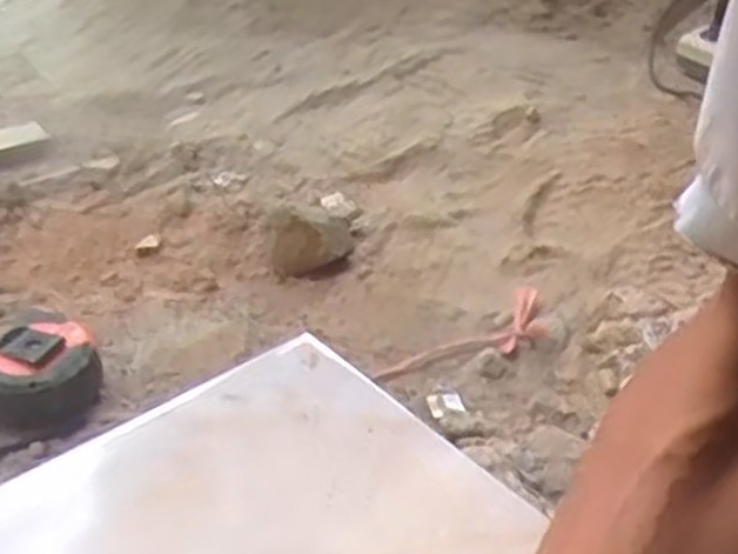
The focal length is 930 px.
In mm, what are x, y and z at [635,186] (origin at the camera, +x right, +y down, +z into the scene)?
(256, -87, 880)

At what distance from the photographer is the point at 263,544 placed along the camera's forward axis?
41.4 cm

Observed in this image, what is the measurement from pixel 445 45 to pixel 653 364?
0.893 meters

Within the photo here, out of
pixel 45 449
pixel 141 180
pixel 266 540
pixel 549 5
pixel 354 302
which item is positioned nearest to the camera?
pixel 266 540

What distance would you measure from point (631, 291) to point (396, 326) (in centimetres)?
19.6

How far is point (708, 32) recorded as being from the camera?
105.9cm

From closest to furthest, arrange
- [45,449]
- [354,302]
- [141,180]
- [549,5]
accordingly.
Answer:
[45,449] < [354,302] < [141,180] < [549,5]

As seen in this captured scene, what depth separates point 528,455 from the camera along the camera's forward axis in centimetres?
60.2

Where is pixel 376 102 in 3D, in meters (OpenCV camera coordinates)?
(0.009, -0.203, 1.087)

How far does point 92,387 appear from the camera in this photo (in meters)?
0.677

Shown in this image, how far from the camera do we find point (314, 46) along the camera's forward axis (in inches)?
46.37

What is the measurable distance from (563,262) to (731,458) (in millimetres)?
509

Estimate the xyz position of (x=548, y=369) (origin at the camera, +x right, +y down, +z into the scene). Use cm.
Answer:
(13.4, 6.9, 69.0)

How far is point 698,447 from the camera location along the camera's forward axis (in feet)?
0.947

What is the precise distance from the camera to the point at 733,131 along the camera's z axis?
0.967 feet

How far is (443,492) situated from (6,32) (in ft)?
3.858

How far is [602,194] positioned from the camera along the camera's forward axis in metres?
0.877

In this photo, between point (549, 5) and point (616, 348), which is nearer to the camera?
point (616, 348)

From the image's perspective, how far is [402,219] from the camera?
88.5cm

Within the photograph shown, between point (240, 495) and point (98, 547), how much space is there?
0.065 meters

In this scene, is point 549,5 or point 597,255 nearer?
point 597,255

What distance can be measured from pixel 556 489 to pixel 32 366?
361 millimetres

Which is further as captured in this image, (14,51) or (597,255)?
(14,51)
